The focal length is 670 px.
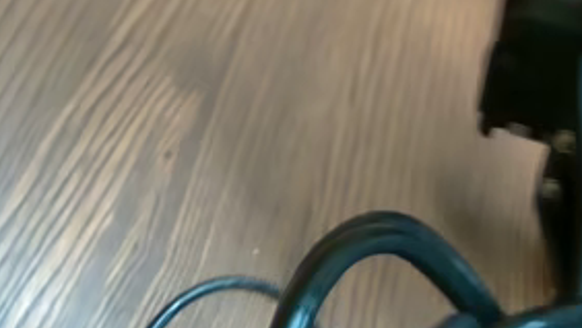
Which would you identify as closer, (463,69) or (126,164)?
(126,164)

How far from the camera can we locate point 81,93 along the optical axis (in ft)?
1.318

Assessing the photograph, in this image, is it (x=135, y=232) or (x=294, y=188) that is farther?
(x=294, y=188)

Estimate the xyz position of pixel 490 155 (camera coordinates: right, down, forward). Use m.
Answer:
(0.153, -0.007, 0.520)

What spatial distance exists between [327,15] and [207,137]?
0.474ft

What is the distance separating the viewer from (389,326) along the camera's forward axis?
1.423ft

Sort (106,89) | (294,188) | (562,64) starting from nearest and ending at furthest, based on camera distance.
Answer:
1. (562,64)
2. (106,89)
3. (294,188)

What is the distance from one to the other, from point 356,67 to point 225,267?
185mm

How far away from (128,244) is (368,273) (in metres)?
0.156

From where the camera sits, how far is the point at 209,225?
40.7 cm

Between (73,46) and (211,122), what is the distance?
0.320 feet

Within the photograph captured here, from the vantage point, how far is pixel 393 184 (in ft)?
1.552

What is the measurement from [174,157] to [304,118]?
0.098m

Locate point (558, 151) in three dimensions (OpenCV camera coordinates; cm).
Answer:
(8.2, -0.4, 20.7)

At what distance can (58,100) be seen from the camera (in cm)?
39.5

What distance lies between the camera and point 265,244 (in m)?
0.418

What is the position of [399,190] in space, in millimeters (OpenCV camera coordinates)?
(76, 19, 474)

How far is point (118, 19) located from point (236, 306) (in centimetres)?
19.6

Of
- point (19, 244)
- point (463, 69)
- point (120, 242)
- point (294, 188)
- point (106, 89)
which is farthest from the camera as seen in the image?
point (463, 69)

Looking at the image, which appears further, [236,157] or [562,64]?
[236,157]

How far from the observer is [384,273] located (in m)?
0.446

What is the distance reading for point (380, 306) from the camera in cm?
43.6

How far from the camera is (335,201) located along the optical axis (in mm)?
449
